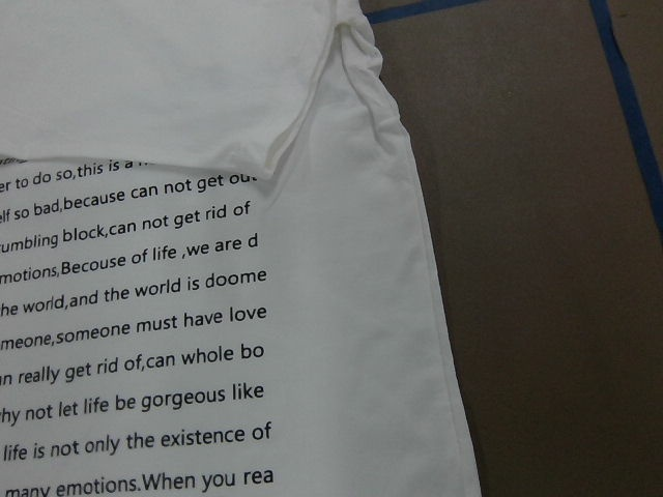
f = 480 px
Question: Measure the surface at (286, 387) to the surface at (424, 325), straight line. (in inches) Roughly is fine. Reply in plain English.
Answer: Approximately 3 inches.

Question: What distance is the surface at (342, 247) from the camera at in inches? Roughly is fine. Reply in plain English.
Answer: It's 11 inches away.

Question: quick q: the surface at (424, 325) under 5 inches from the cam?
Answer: No

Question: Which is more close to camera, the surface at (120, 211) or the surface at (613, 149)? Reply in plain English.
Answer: Should be the surface at (613, 149).

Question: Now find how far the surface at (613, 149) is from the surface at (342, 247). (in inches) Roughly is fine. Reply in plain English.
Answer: It comes to 7 inches.

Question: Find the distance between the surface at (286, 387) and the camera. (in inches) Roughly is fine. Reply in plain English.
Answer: Maybe 11 inches.

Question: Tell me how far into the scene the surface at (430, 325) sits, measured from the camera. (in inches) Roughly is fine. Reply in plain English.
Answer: Around 10 inches.

